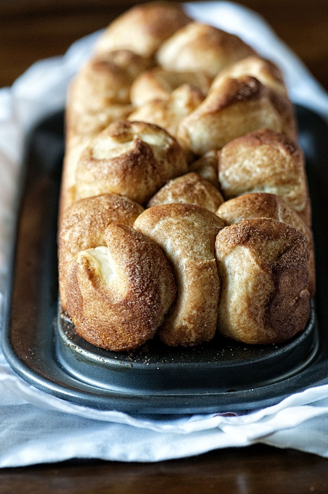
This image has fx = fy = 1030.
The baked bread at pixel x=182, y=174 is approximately 5 inches in width.
